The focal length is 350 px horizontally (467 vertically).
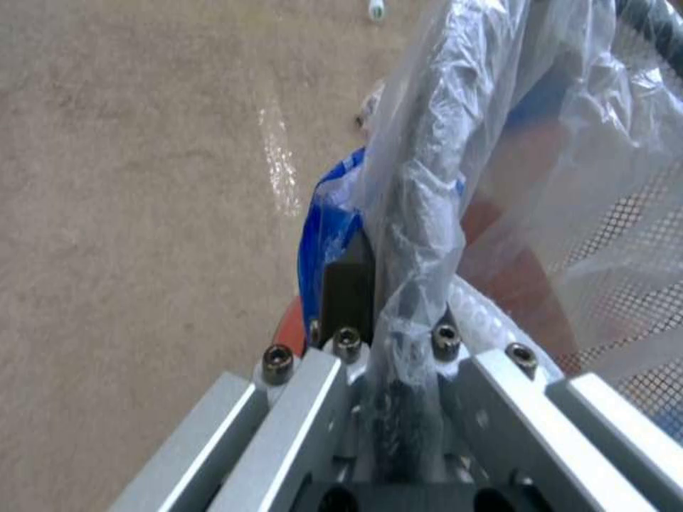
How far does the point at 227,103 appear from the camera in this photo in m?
0.539

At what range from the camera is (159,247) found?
431 mm

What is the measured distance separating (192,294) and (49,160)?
0.675ft

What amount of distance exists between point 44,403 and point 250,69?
43.9 centimetres

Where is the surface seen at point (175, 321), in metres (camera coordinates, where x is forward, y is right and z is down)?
(0.411, -0.198, 0.058)

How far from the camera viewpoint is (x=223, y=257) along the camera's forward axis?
45.9 centimetres

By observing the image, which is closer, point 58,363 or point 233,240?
point 58,363

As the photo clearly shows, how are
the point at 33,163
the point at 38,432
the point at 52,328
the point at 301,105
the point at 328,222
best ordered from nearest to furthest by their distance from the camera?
the point at 328,222
the point at 38,432
the point at 52,328
the point at 33,163
the point at 301,105

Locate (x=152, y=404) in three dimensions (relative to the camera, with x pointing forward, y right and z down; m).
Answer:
(0.375, -0.206, 0.121)

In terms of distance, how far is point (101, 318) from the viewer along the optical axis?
38.1 cm

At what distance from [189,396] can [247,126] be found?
30.7 centimetres

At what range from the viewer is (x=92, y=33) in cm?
48.6

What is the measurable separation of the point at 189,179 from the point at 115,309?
6.18 inches

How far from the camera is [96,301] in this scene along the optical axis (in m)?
0.385

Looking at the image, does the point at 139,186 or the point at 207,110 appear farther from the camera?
the point at 207,110

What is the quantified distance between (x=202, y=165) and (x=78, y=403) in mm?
259

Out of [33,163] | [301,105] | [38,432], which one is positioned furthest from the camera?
[301,105]

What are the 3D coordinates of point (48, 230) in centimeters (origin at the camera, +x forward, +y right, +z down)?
(38.8, -33.2, -2.2)

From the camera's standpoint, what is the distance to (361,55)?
27.64 inches

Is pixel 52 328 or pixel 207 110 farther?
pixel 207 110

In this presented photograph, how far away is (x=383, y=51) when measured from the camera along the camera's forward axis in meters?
0.735

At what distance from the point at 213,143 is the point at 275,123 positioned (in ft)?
0.341

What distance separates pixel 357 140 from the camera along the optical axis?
2.040 ft
